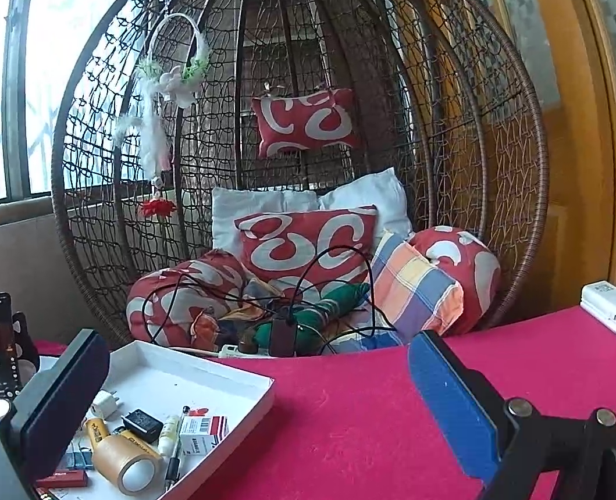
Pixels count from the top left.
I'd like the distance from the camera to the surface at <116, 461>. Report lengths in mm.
250
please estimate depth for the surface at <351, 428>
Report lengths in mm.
366
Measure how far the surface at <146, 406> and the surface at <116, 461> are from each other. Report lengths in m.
0.157
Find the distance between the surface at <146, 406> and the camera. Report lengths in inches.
15.8
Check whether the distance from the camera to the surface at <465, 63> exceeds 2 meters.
no
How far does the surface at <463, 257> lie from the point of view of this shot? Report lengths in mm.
549
